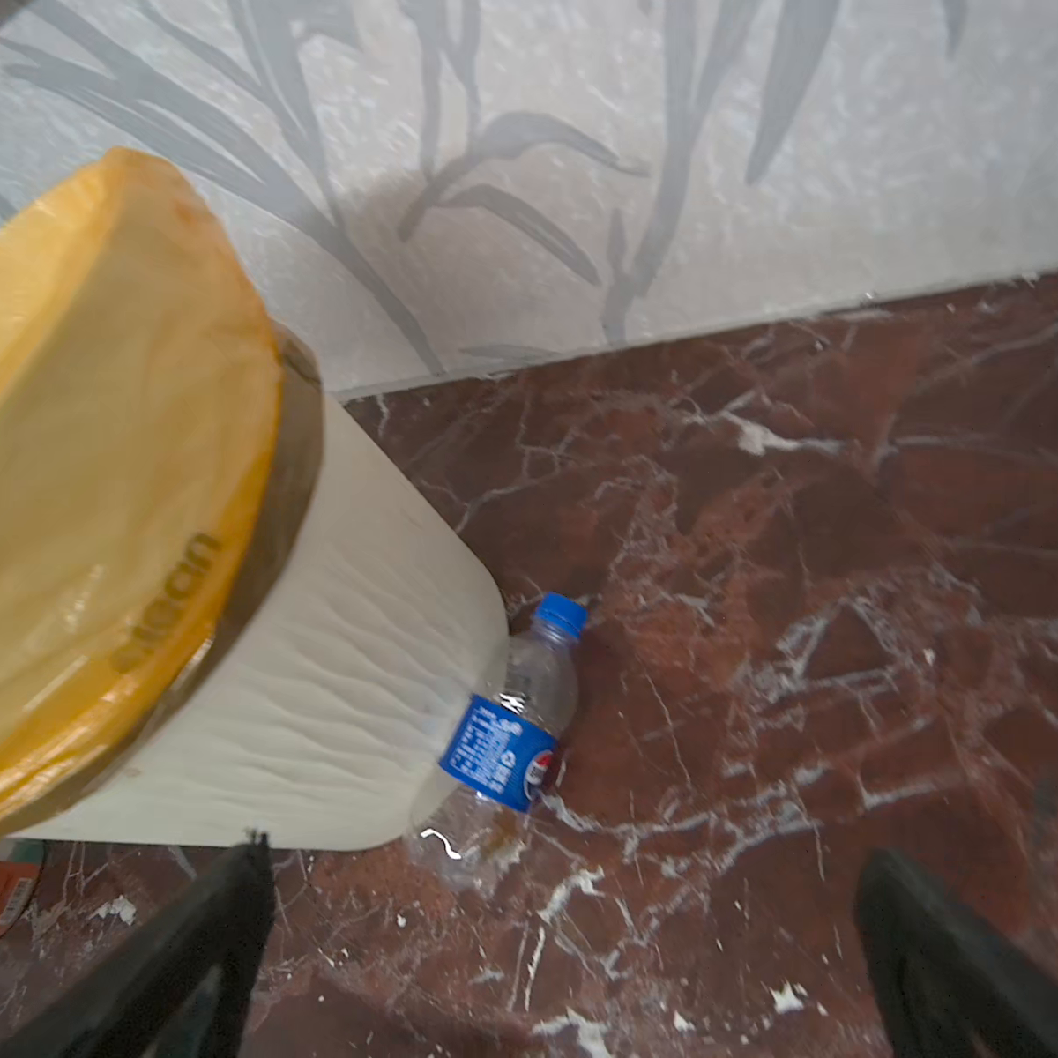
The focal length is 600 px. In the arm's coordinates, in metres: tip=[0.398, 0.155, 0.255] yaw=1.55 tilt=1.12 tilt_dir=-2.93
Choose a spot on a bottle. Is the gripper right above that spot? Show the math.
Bottle: at (492, 769)
Spot straight below the gripper: (779, 934)
Gap right in the image ≈ -0.126 m
Gap up in the image ≈ 0.071 m
Image right, in the arm's axes = (cos(yaw), sin(yaw)) = (cos(1.55), sin(1.55)) = (0.021, 1.000)
Image up, in the arm's axes = (-sin(yaw), cos(yaw)) = (-1.000, 0.021)
Move = gap right · image right + gap up · image up = -0.126 · (0.021, 1.000) + 0.071 · (-1.000, 0.021) = (-0.074, -0.125) m
Goal = tip + move = (0.398, 0.155) + (-0.074, -0.125) = (0.324, 0.030) m
Length of the move = √((-0.074)² + (-0.125)²) = 0.145 m
Lined up (within 0.02 m)? 0.145 ≥ 0.02, so no
